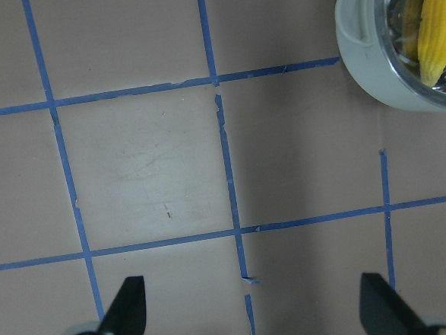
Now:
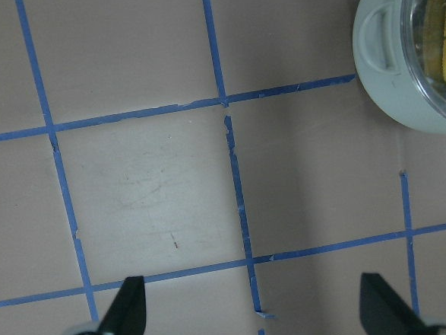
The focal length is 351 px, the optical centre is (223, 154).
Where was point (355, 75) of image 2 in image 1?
[339, 58]
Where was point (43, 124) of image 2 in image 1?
[44, 99]
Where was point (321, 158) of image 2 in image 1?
[306, 136]
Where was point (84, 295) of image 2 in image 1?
[83, 259]
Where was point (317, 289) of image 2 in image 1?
[300, 259]
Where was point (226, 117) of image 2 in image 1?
[217, 96]
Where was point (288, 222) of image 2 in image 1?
[274, 196]
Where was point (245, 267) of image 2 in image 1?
[233, 237]
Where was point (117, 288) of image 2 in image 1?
[114, 254]
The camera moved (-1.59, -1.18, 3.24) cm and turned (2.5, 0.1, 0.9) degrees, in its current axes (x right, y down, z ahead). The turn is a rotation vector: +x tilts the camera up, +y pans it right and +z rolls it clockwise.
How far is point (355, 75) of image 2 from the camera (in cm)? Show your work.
In image 1: (339, 58)
Lens distortion: small
With the camera's turn undone = (339, 58) rotated by (-2.5, -0.1, -0.9) degrees = (336, 73)
Shift in x = 336 - 355 = -19 px
Pixels from centre = 336 - 223 = 113 px
Depth = (focal length · move right - pixels from centre · move ahead) / shift = (351 · (-1.59) - 113 · 3.24) / (-19) = (-558.09 - 366.12) / (-19) = -924.21 / (-19) = 48.6 cm
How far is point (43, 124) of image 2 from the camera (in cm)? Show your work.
In image 1: (44, 99)
Lens distortion: small
With the camera's turn undone = (44, 99) rotated by (-2.5, -0.1, -0.9) degrees = (44, 117)
Shift in y = 117 - 124 = -7 px, too small to triangulate
Depth ≈ 47.8 cm
